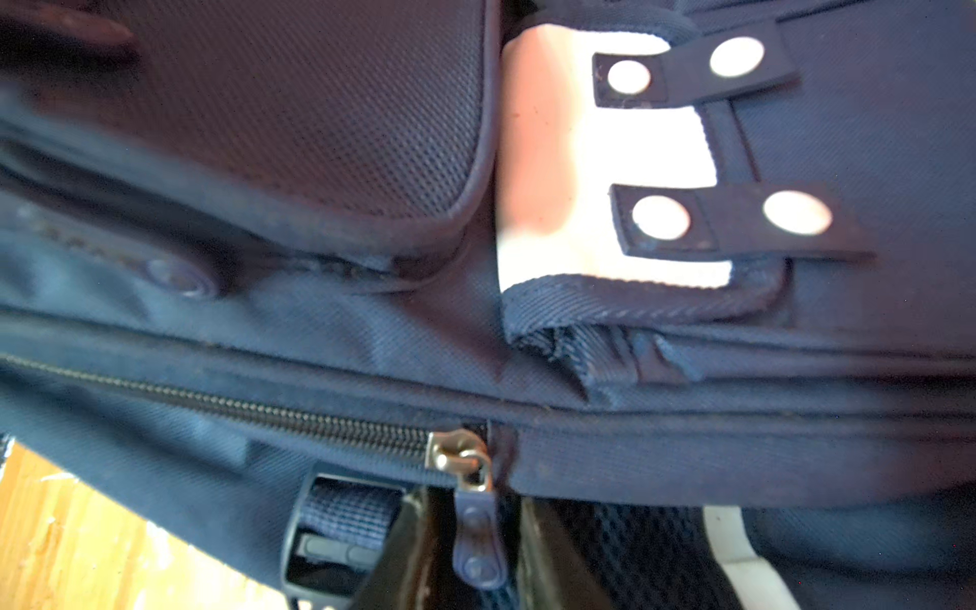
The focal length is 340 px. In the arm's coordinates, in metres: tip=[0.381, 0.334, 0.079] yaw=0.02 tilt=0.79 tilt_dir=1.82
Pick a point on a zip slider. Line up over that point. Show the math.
Zip slider: at (455, 450)
Going straight down, the gripper lands at: (472, 488)
Error right in the picture ≈ 0.000 m
Error up in the picture ≈ 0.012 m
Picture right, in the arm's axes = (cos(yaw), sin(yaw)) = (cos(0.02), sin(0.02)) = (1.000, 0.020)
Picture up, in the arm's axes = (-sin(yaw), cos(yaw)) = (-0.020, 1.000)
Move = error right * picture right + error up * picture up = 0.000 * (1.000, 0.020) + 0.012 * (-0.020, 1.000) = (0.000, 0.012) m
New position = tip + move = (0.381, 0.334) + (0.000, 0.012) = (0.381, 0.346) m
Distance to move = sqrt(0.000^2 + 0.012^2) = 0.012 m
Lined up already (within 0.02 m)? 0.012 < 0.02, so yes
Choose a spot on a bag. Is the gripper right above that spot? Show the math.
Bag: at (703, 337)
Going straight down, the gripper lands at: (472, 488)
Error right in the picture ≈ 0.060 m
Error up in the picture ≈ 0.036 m
Picture right, in the arm's axes = (cos(yaw), sin(yaw)) = (cos(0.02), sin(0.02)) = (1.000, 0.020)
Picture up, in the arm's axes = (-sin(yaw), cos(yaw)) = (-0.020, 1.000)
Move = error right * picture right + error up * picture up = 0.060 * (1.000, 0.020) + 0.036 * (-0.020, 1.000) = (0.059, 0.037) m
New position = tip + move = (0.381, 0.334) + (0.059, 0.037) = (0.440, 0.371) m
Distance to move = sqrt(0.059^2 + 0.037^2) = 0.070 m
Lined up (within 0.02 m)? 0.070 >= 0.02, so no
